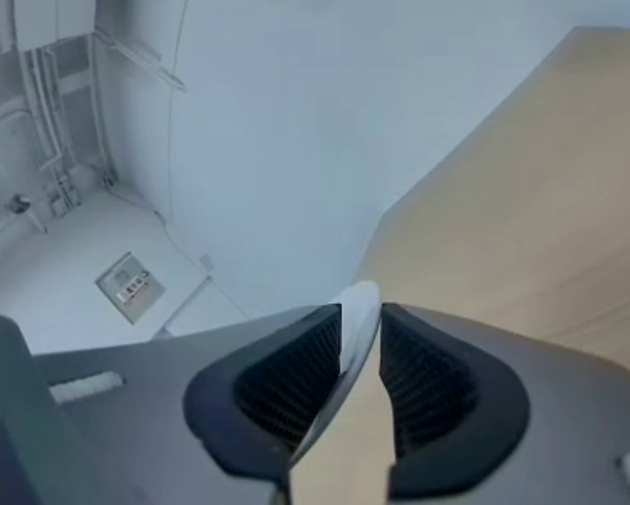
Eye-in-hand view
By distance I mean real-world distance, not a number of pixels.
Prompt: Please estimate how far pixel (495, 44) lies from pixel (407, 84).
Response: 303 mm

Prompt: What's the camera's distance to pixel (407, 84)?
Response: 654 mm

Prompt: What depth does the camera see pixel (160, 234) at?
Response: 2822 mm

